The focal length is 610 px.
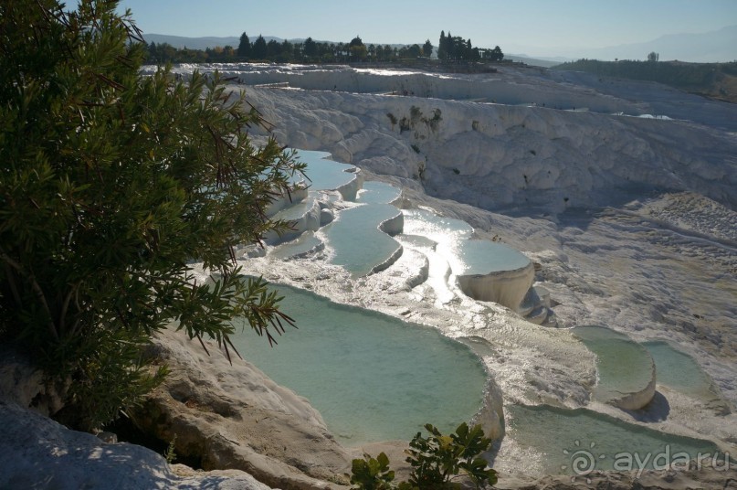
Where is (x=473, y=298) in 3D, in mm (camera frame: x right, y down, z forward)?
(1453, 739, 8445)

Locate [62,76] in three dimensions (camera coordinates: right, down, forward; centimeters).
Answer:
(-101, -56, 202)

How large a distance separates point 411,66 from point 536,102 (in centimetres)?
957

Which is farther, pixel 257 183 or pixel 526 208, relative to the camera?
pixel 526 208

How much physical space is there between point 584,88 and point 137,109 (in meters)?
34.3

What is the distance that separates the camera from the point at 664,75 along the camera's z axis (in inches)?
2365

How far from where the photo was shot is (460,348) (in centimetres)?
573

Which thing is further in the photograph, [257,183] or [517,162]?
[517,162]

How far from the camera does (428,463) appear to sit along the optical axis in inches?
96.3

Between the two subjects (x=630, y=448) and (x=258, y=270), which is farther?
(x=258, y=270)

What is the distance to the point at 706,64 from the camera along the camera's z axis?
59938 mm

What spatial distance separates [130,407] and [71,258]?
1054mm

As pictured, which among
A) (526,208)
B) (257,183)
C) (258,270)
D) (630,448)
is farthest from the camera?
(526,208)

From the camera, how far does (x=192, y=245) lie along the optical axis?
239 centimetres

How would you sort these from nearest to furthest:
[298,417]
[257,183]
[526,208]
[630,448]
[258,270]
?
[257,183]
[298,417]
[630,448]
[258,270]
[526,208]

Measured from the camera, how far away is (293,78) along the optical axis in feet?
71.3

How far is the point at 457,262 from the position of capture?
907cm

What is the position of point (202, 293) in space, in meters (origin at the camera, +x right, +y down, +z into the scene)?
(-0.64, 0.19, 2.34)

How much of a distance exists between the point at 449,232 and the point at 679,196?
45.1 feet

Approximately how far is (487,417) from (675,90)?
3875 centimetres

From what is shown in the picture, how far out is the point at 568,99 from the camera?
86.5ft

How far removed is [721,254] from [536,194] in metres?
5.52

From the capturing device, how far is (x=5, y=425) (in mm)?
2137
